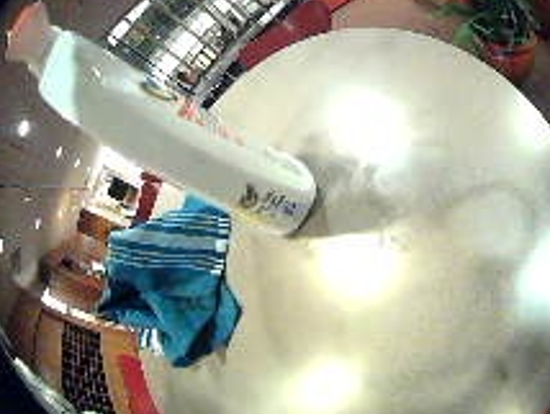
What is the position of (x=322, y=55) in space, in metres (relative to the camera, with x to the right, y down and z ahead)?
(0.066, -0.234, 0.239)

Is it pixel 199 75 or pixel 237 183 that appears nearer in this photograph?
pixel 237 183

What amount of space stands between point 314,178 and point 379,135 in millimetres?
69

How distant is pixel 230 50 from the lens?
3.28m

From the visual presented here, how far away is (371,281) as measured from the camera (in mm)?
110

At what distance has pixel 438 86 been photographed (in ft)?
0.33

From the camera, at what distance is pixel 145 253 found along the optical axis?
204mm

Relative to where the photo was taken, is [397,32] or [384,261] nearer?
[384,261]

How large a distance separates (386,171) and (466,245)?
0.241ft

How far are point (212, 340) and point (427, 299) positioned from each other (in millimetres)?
215

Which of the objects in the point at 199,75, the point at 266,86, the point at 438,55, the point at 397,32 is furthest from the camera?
the point at 199,75

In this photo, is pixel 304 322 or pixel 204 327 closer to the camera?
pixel 304 322

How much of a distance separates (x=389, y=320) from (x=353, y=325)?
24 millimetres

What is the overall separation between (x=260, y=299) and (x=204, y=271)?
0.289ft

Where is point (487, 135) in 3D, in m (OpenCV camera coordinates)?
(0.132, -0.041, 0.070)

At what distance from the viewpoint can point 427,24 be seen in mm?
898

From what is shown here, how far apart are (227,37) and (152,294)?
470.7 centimetres

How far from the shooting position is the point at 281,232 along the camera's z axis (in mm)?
159

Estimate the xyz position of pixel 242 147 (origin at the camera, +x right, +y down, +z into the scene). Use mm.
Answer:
(-20, -35, 114)

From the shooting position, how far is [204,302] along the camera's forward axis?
213 mm

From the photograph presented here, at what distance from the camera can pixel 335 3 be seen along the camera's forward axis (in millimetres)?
2027

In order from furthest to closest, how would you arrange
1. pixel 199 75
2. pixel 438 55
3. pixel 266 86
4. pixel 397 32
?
pixel 199 75, pixel 266 86, pixel 397 32, pixel 438 55

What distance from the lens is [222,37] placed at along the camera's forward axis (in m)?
3.08
